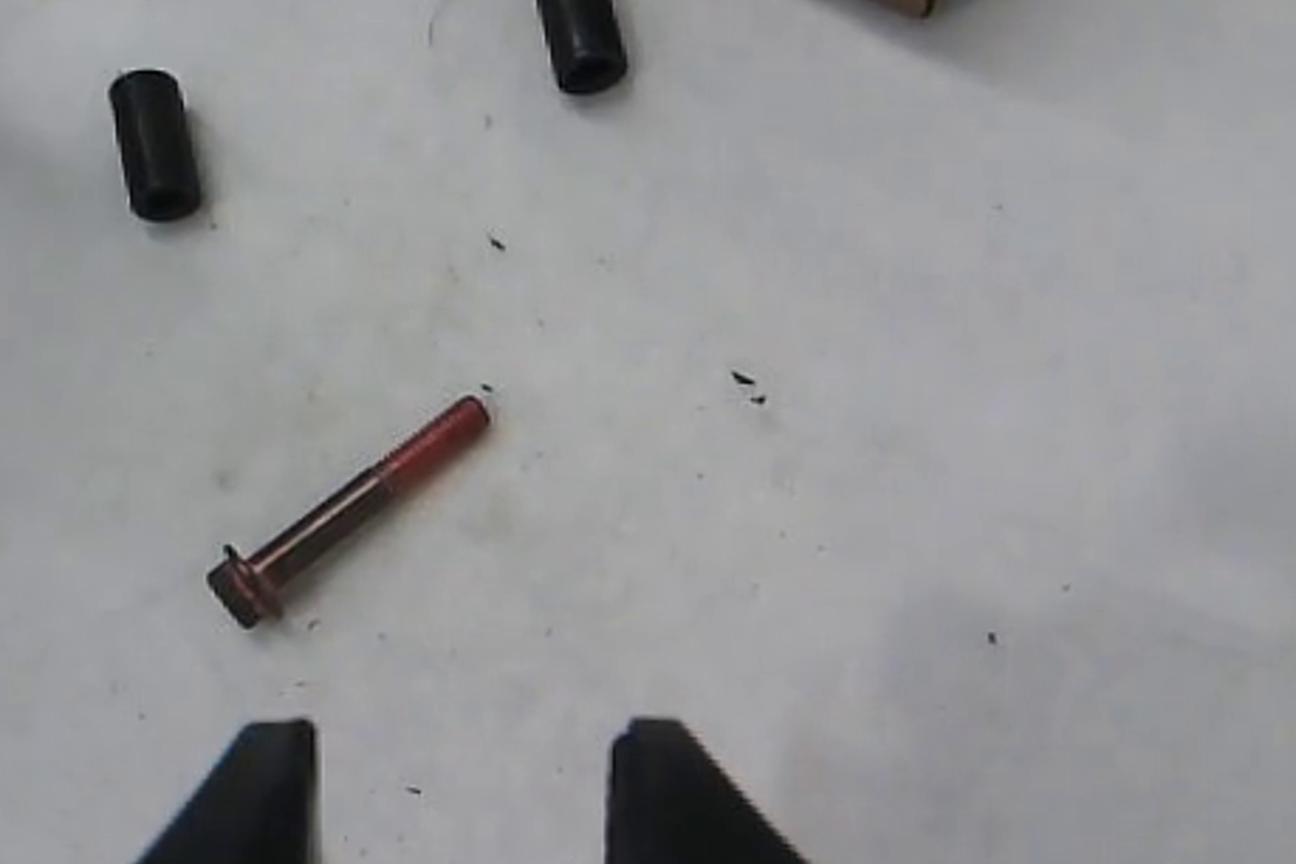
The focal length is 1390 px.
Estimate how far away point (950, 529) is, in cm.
30.9
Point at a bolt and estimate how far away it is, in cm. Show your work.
Position in the image: (252, 583)
Opposite edges: (226, 604), (454, 402)
Size in the image = √((454 - 226)² + (604 - 402)²) = 305 px
Physical size ≈ 7.2 cm
Distance from the camera = focal length × physical size / size in the image = 1390 × 7.2 / 305 = 32.8 cm
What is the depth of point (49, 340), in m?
0.348
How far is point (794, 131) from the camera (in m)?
0.341
